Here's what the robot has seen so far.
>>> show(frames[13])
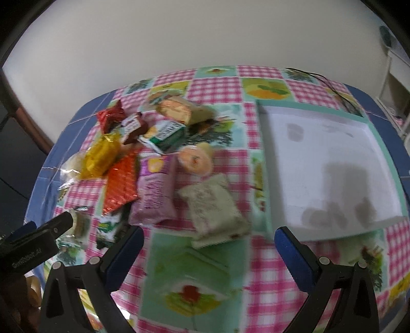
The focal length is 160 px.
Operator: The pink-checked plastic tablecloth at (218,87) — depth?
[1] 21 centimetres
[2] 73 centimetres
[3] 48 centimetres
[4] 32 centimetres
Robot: 4
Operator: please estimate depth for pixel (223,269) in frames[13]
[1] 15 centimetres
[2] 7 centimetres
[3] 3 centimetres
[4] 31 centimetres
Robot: 1
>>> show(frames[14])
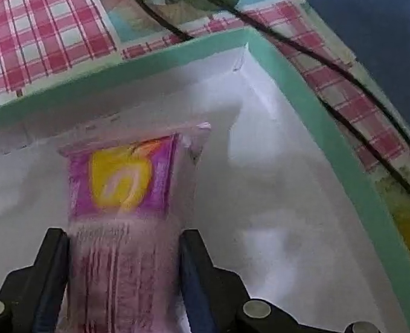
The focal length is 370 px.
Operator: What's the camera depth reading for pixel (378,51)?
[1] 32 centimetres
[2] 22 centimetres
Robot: 2
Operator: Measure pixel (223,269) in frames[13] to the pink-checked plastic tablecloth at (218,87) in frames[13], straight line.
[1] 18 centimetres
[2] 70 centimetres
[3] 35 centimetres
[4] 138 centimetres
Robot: 3
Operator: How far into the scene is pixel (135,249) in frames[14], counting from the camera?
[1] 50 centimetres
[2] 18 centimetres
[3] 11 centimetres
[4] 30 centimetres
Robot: 3
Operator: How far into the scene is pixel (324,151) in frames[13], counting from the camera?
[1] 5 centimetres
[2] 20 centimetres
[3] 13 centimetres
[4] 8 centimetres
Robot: 2
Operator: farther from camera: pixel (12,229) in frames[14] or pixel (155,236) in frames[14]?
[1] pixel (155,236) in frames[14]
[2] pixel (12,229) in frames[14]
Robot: 2
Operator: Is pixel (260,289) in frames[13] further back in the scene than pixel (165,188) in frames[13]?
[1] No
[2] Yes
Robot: 1
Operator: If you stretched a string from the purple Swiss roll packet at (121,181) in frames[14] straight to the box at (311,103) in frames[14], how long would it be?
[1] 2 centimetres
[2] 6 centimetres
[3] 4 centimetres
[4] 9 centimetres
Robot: 4
